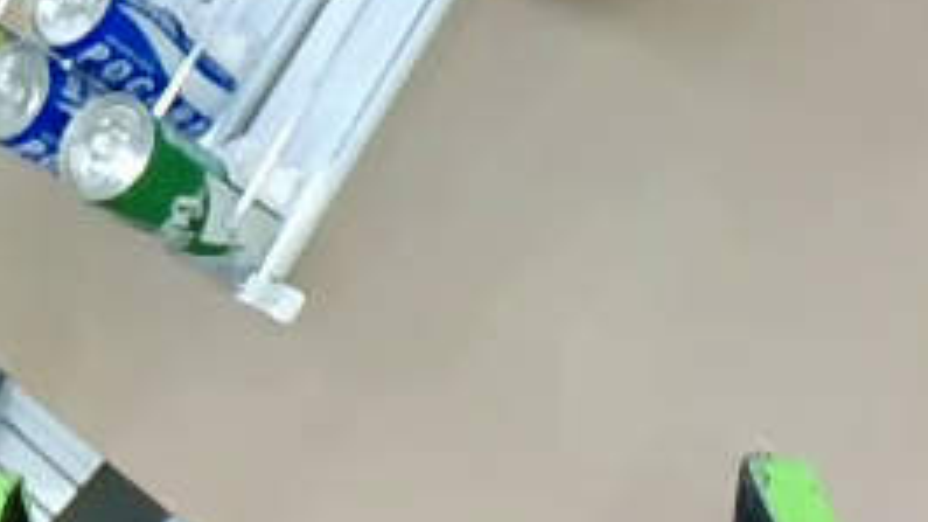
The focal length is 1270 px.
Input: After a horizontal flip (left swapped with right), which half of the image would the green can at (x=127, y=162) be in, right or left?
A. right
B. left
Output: A
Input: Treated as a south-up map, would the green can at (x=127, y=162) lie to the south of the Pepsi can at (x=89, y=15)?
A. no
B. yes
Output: A
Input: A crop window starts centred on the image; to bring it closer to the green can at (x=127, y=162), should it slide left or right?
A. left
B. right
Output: A
